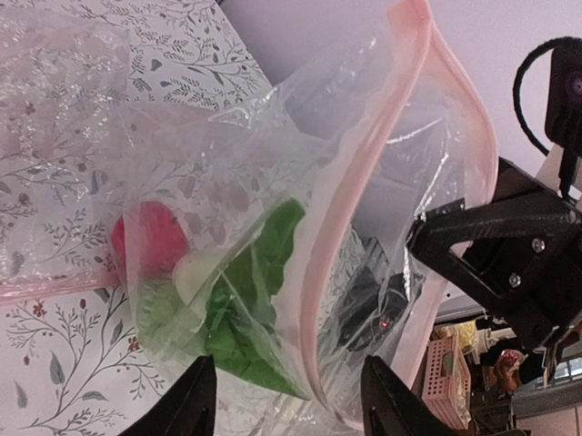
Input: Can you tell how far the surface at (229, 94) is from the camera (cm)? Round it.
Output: 53 centimeters
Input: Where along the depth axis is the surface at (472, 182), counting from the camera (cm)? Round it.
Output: 11 centimeters
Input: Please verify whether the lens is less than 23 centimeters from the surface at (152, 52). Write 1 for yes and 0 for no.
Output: 0
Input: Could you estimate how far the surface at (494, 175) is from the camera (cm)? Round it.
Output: 11 centimeters
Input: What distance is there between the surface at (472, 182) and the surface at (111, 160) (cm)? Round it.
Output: 36 centimeters
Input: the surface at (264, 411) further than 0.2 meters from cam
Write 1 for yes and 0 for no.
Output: 1
